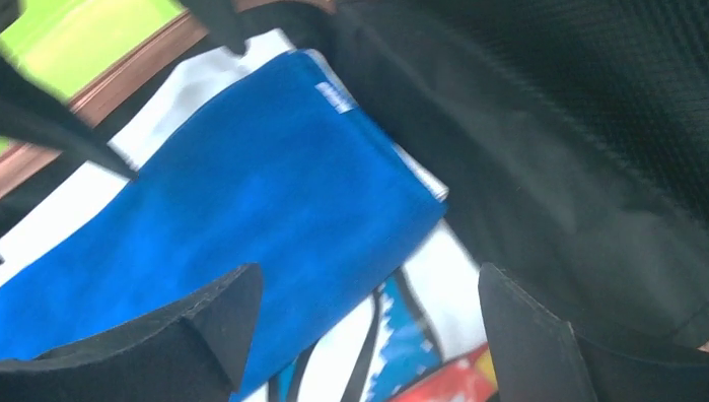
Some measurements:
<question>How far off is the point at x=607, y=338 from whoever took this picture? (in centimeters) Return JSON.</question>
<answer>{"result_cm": 7.6}</answer>
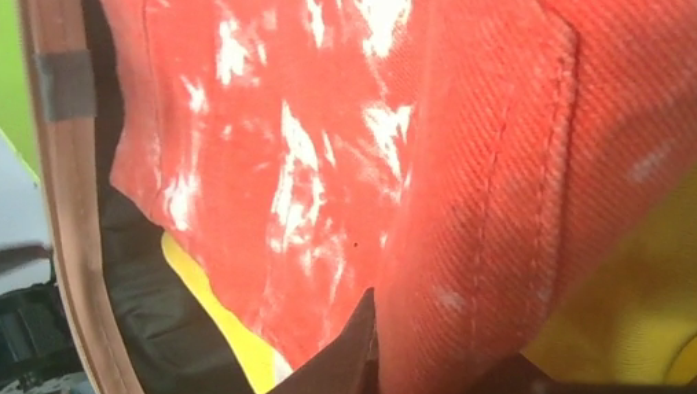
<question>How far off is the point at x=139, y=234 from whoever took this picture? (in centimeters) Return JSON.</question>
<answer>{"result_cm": 33.7}</answer>
